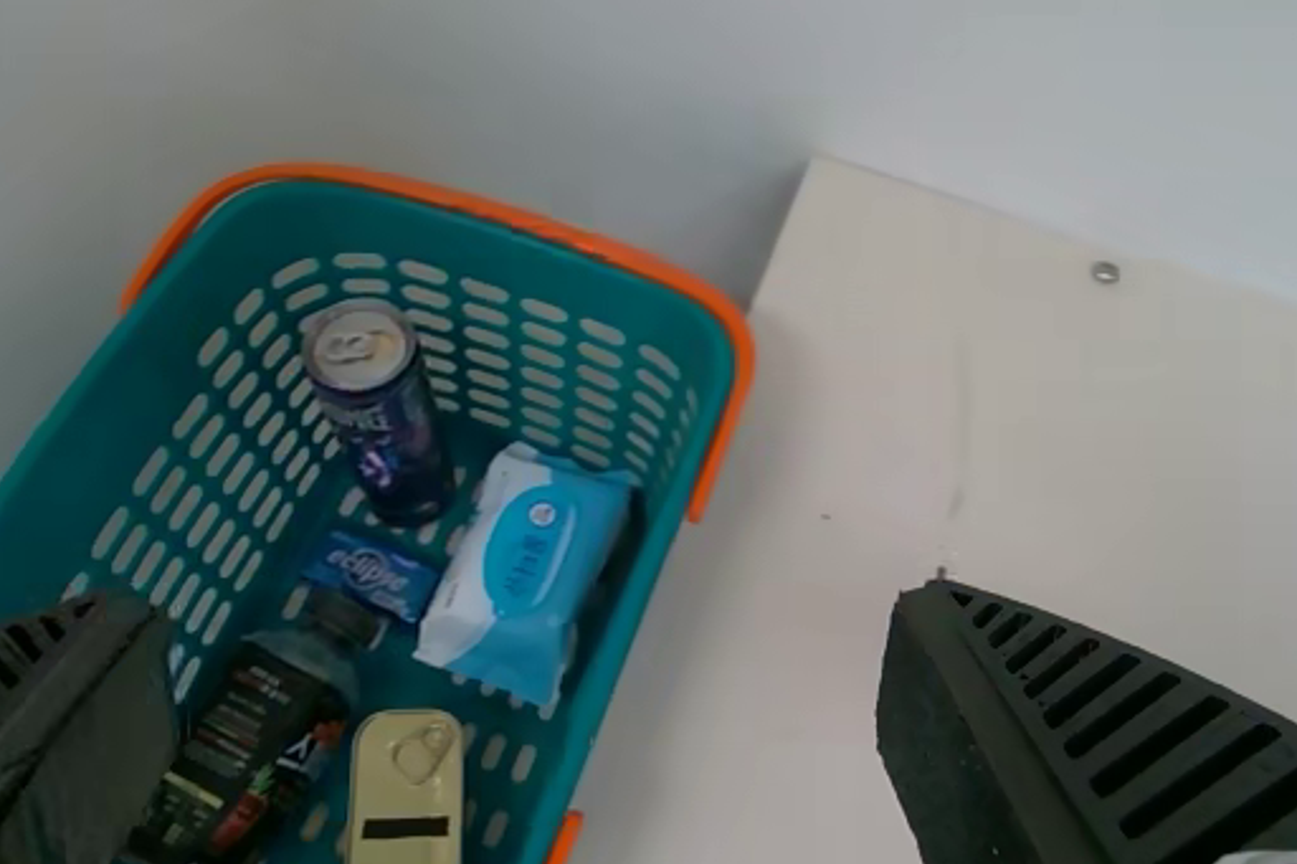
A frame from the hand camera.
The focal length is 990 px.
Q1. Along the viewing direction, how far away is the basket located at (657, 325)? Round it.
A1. It's about 48 cm away.

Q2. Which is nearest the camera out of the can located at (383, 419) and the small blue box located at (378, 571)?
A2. The can, by the look of it.

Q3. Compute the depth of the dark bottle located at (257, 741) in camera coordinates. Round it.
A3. 49 cm, roughly.

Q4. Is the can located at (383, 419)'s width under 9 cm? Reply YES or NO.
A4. YES

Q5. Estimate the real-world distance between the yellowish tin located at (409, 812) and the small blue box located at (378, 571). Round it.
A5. It comes to 15 cm.

